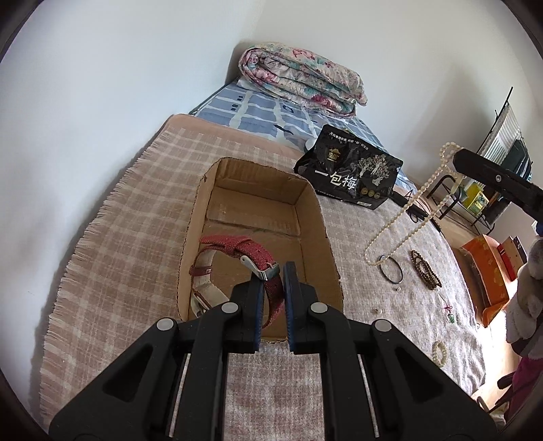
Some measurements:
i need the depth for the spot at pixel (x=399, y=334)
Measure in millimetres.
57 mm
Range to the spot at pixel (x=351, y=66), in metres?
1.204 m
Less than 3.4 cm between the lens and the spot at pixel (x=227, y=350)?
no
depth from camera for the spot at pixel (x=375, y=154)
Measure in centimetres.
40.5 cm
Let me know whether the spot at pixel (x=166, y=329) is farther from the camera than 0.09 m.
no
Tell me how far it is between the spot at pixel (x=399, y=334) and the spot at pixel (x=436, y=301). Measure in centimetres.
47.0 cm
